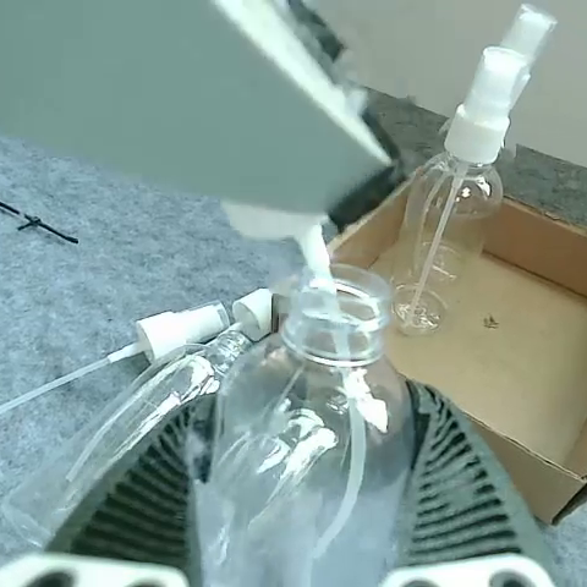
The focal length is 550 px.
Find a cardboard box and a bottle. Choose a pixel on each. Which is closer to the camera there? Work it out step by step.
Cardboard box: at (542, 354), depth ~ 29.4 cm
Bottle: at (455, 192), depth ~ 24.1 cm
Compare the depths: 24.1 < 29.4
Closer to the camera: bottle
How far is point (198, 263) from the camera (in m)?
0.321
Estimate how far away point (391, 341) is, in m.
0.289
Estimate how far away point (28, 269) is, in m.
0.304
